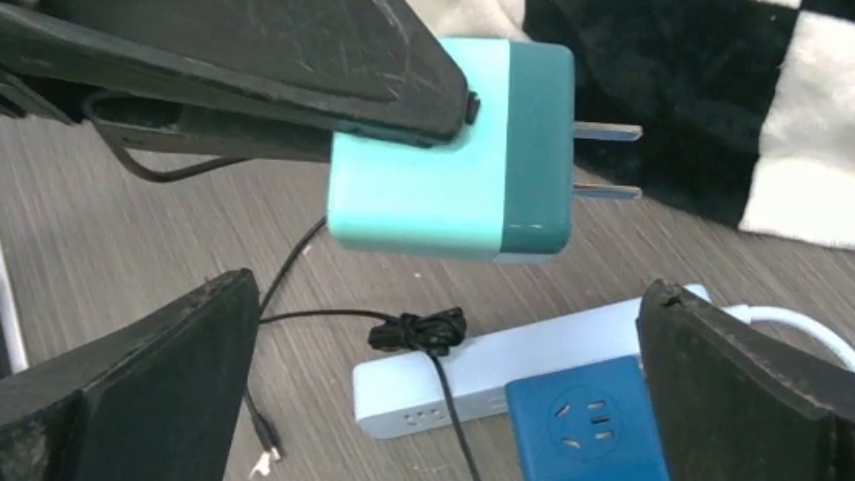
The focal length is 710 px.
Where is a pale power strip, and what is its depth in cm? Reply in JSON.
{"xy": [585, 338], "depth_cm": 31.8}
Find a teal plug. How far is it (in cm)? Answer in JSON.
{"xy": [464, 199], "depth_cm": 12.7}
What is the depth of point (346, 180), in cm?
12.7
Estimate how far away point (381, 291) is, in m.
0.398
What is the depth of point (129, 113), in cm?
15.2
